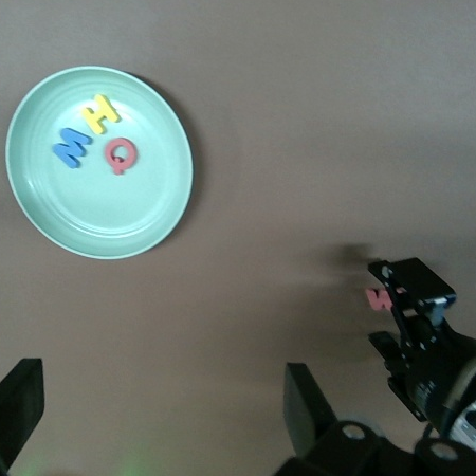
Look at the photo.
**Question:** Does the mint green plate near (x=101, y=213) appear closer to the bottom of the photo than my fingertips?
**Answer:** No.

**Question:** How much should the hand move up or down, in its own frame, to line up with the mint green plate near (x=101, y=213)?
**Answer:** Looking through the wrist camera, the vertical separation between the gripper's forward line and the mint green plate is 5.2 cm up.

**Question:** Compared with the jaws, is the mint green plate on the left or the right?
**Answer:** From the hand's current position, the mint green plate is to the left.

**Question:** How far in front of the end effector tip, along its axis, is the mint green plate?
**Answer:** Only counting the approach direction, the mint green plate is forward of the fingertip plane by 30.0 cm.

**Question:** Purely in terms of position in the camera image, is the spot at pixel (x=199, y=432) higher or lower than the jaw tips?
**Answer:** The spot at pixel (x=199, y=432) is lower in the camera image.

